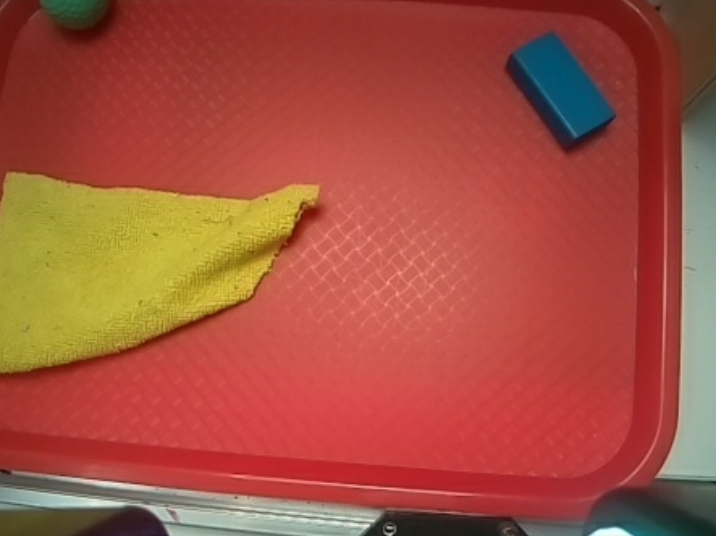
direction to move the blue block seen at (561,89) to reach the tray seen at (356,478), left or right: left
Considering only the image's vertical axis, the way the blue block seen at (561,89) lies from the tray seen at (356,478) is up.
